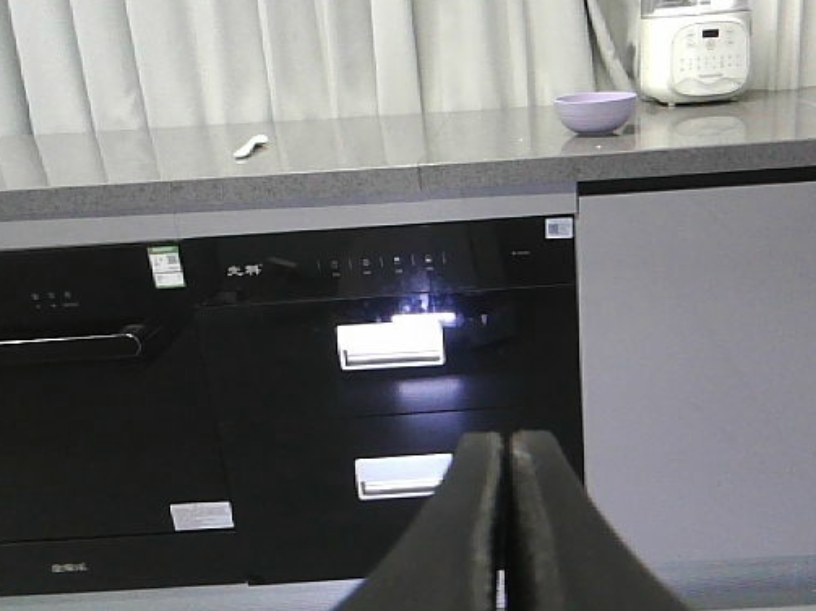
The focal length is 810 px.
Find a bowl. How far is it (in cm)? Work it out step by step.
Location: (586, 112)
Opposite edges: (558, 112), (631, 112)
Size in pixels = 631 − 558 = 73 px
Actual size ≈ 11.4 cm
Depth = focal length × actual size / size in pixels = 810 × 11.4 / 73 = 126.5 cm
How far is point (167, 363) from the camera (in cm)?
128.0
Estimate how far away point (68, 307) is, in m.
1.25
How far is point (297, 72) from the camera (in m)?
1.75
